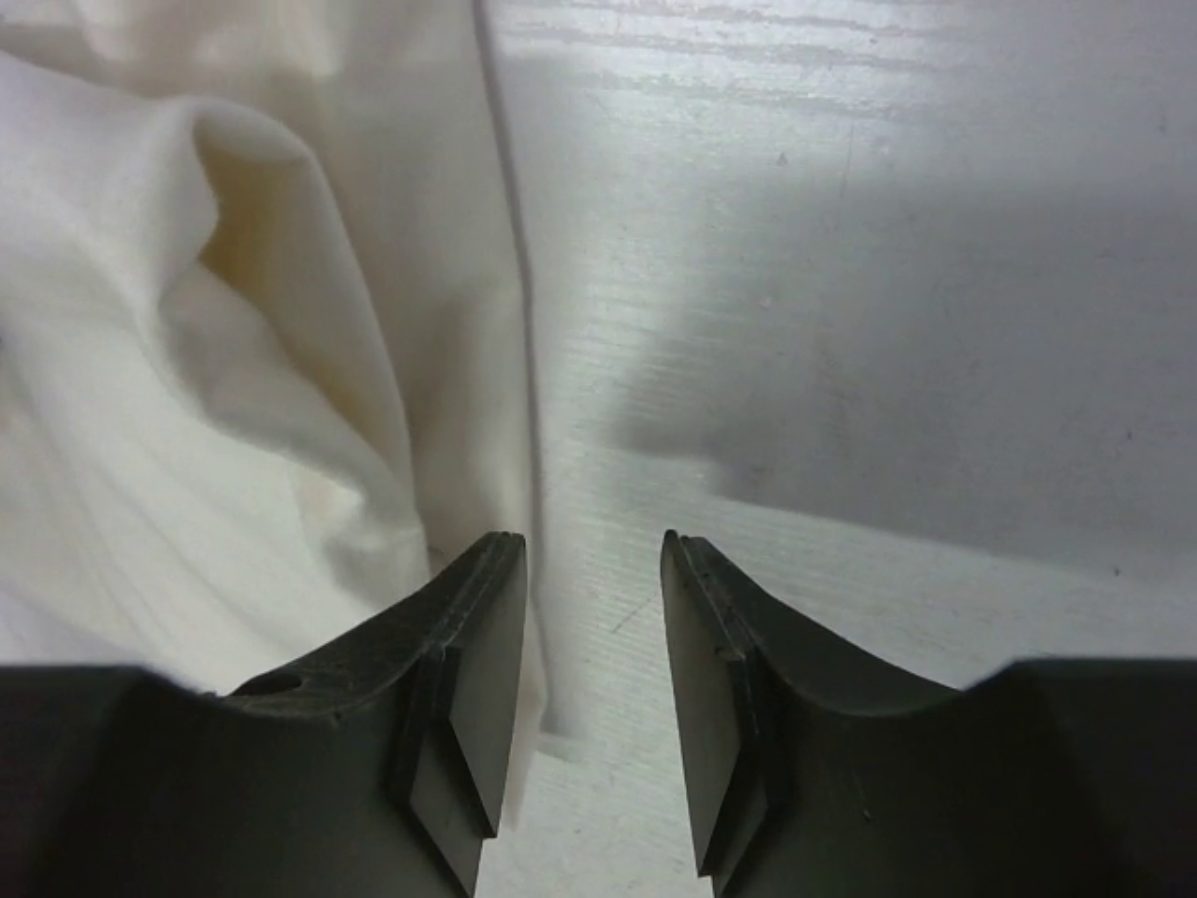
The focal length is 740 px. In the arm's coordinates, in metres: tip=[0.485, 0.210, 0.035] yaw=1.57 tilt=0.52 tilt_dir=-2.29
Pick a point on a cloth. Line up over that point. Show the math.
Cloth: pixel (268, 410)
Going straight down, the gripper lands at: (642, 485)
Gap right in the image ≈ -0.079 m
Gap up in the image ≈ 0.017 m
Image right, in the arm's axes = (cos(yaw), sin(yaw)) = (cos(1.57), sin(1.57)) = (0.001, 1.000)
Image up, in the arm's axes = (-sin(yaw), cos(yaw)) = (-1.000, 0.001)
Move = gap right · image right + gap up · image up = -0.079 · (0.001, 1.000) + 0.017 · (-1.000, 0.001) = (-0.017, -0.079) m
Target = tip + move = (0.485, 0.210) + (-0.017, -0.079) = (0.468, 0.131) m
Distance to move = √((-0.017)² + (-0.079)²) = 0.081 m
Lined up to begin with (within 0.02 m)? 0.081 ≥ 0.02, so no
